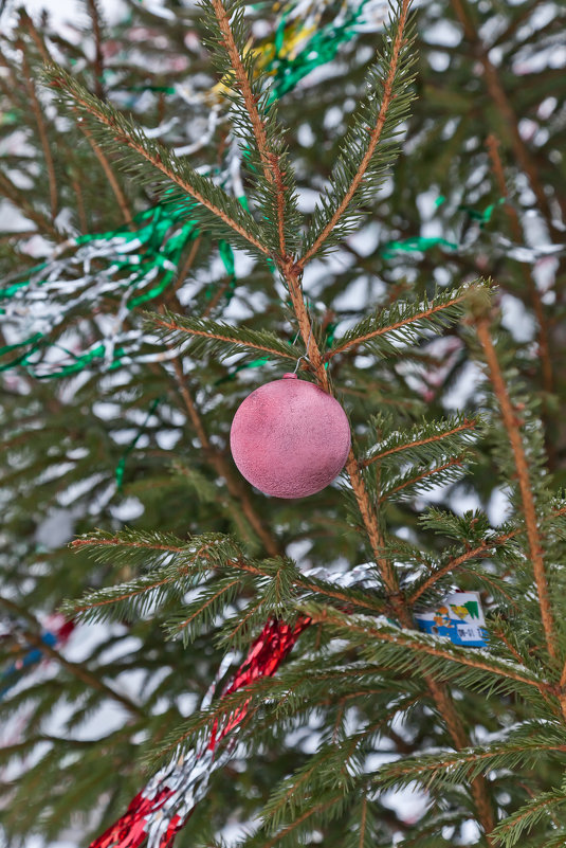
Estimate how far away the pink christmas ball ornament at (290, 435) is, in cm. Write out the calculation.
Endpoints: (290, 373), (290, 498)
Actual size ≈ 6.1 cm
Apparent size = 498 − 373 = 125 px
Focal length ≈ 2280 px
Depth = focal length × actual size / apparent size = 2280 × 6.1 / 125 = 111.3 cm
